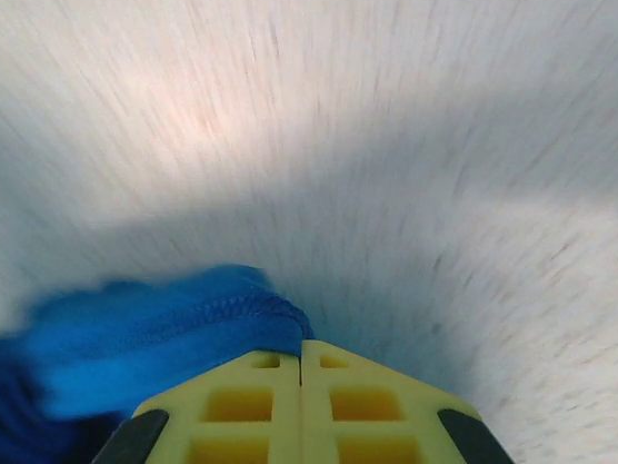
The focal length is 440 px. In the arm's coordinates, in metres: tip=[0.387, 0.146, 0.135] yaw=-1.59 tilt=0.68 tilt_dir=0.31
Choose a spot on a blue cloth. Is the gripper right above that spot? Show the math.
Blue cloth: pixel (38, 396)
Going straight down, the gripper lands at: (367, 314)
Error right in the image ~ -0.165 m
Error up in the image ~ -0.040 m
Image right, in the arm's axes = (cos(yaw), sin(yaw)) = (cos(-1.59), sin(-1.59)) = (-0.019, -1.000)
Image up, in the arm's axes = (-sin(yaw), cos(yaw)) = (1.000, -0.019)
Move = error right * image right + error up * image up = -0.165 * (-0.019, -1.000) + (-0.040) * (1.000, -0.019) = (-0.037, 0.166) m
New position = tip + move = (0.387, 0.146) + (-0.037, 0.166) = (0.350, 0.312) m
Distance to move = sqrt((-0.037)**2 + 0.166**2) = 0.170 m
Lined up (within 0.02 m)? 0.170 >= 0.02, so no
